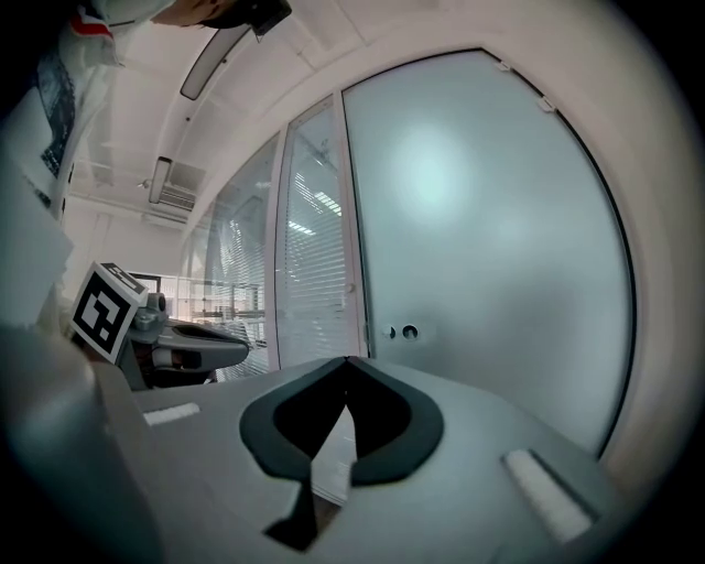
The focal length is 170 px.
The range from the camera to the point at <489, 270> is 34 centimetres.
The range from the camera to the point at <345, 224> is 53 centimetres.
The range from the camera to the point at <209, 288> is 116 centimetres.
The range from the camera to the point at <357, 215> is 53 centimetres.
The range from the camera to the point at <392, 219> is 48 centimetres.
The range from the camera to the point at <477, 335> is 34 centimetres.
